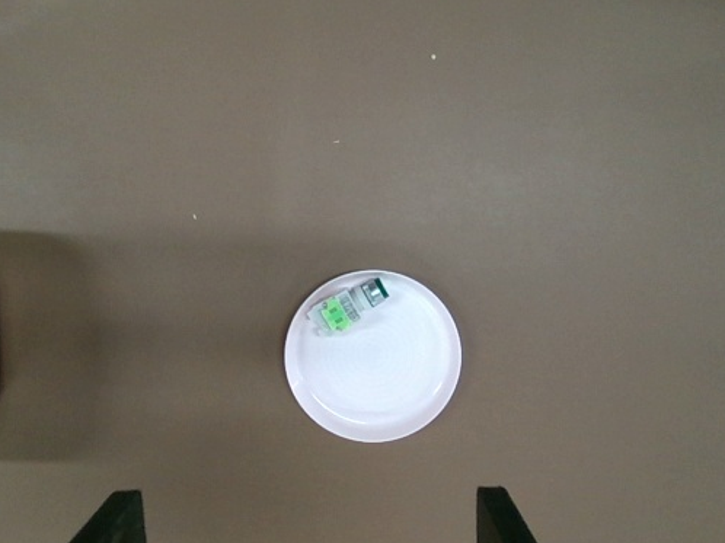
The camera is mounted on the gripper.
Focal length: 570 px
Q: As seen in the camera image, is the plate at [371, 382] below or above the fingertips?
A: Above.
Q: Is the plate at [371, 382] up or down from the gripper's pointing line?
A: Down.
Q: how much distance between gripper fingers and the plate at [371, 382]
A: 445 mm.
